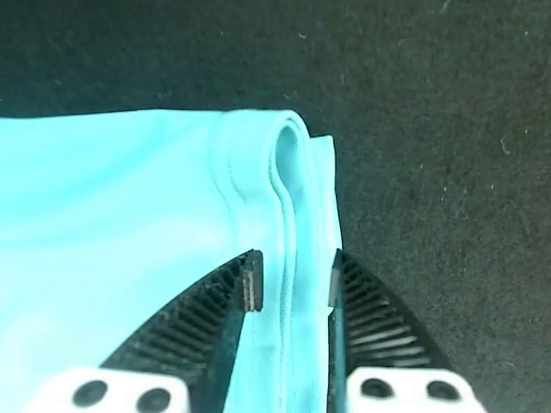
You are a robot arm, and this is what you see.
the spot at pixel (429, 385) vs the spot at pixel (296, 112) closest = the spot at pixel (429, 385)
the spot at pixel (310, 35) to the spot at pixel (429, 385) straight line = 109 mm
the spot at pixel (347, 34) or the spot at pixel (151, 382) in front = the spot at pixel (151, 382)
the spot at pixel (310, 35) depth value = 132 mm
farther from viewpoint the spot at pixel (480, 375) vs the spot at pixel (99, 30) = the spot at pixel (480, 375)
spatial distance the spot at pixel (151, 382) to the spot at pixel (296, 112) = 99 mm
